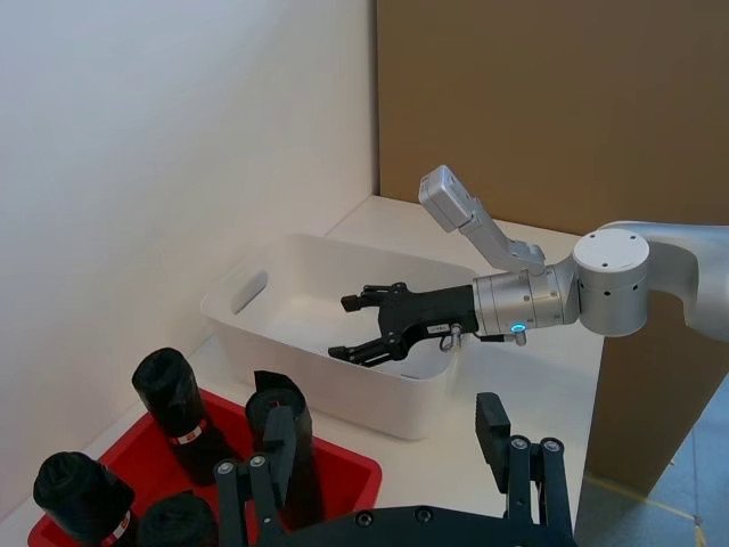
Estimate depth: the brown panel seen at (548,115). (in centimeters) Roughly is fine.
about 75 centimeters
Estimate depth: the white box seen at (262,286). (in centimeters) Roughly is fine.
about 63 centimeters
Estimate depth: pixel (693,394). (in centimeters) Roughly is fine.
about 88 centimeters
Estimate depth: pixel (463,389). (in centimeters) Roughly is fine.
about 55 centimeters
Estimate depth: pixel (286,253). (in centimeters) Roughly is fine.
about 65 centimeters
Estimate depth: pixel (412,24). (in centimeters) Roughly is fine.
about 78 centimeters
